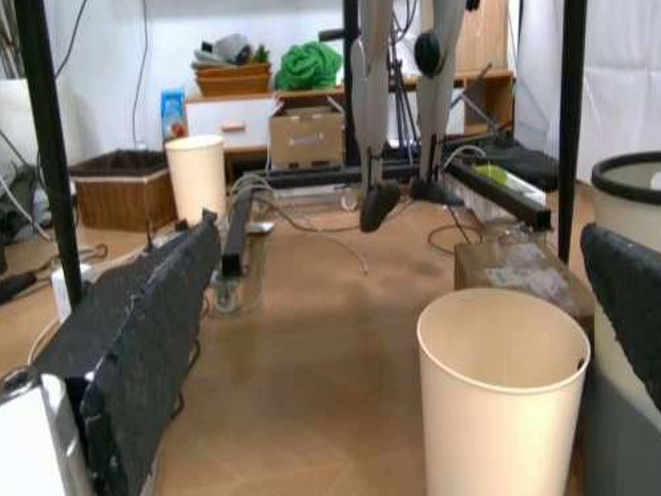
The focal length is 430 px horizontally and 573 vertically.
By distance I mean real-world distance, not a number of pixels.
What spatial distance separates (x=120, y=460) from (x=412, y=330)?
1081mm

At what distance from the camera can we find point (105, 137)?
2.50m

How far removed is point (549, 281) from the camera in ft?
2.62

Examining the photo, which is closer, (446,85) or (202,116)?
(446,85)

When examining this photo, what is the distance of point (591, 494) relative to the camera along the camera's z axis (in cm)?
57.7

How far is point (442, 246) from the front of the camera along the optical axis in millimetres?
1561

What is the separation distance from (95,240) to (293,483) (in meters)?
1.45

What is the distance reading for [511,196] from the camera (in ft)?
4.73

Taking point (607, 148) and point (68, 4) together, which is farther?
point (68, 4)

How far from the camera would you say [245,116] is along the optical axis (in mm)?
2214

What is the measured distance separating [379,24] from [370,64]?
76 millimetres

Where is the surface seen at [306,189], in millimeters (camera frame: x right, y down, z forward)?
(-102, -195, 1922)

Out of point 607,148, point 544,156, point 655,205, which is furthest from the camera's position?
point 544,156

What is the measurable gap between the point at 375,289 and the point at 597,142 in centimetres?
112.4

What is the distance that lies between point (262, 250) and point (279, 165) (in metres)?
0.58

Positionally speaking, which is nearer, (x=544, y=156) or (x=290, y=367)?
(x=290, y=367)

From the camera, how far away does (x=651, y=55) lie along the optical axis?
143.4 centimetres

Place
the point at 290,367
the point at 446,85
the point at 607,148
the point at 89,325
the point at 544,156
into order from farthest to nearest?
the point at 544,156 > the point at 607,148 > the point at 446,85 > the point at 290,367 > the point at 89,325

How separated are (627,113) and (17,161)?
2625mm

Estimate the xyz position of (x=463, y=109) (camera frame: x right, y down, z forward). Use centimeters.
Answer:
(76.0, -58.9, 239.3)

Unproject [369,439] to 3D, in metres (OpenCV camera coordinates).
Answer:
(0.075, 0.273, 0.825)

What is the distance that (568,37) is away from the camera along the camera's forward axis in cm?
93.7

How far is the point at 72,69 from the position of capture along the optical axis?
2413 millimetres
